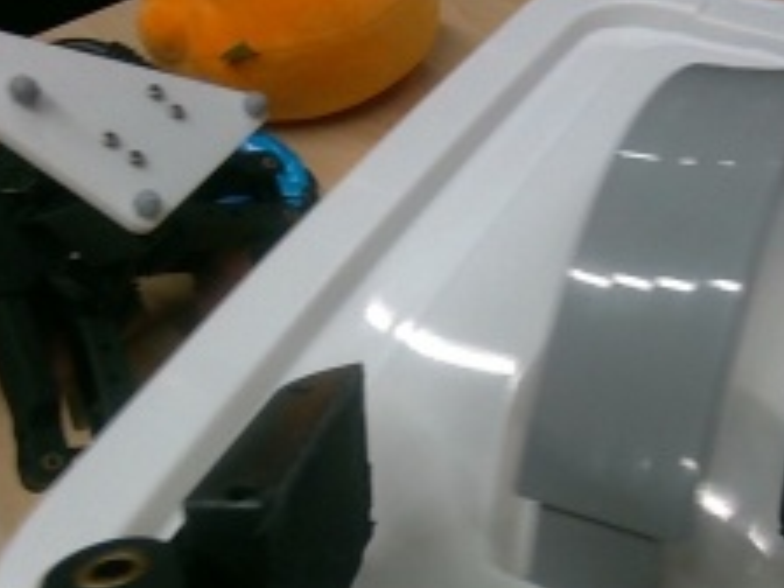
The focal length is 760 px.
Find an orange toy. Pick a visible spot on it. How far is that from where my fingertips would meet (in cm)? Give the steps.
Where the fingertips would meet: pixel (563, 432), depth ≈ 11.2 cm
Orange toy: pixel (295, 33), depth ≈ 34.3 cm
Forward = object depth - fingertip depth = 34.3 - 11.2 = 23.1 cm
Right of the fingertips ≈ -10.2 cm
Down from the fingertips ≈ -16.7 cm
Straight-line distance = √(forward² + right² + down²) = √(23.1² + (-10.2)² + (-16.7)²) = 30.3 cm
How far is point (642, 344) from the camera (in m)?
0.10
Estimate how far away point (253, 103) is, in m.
0.21
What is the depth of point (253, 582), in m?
0.07
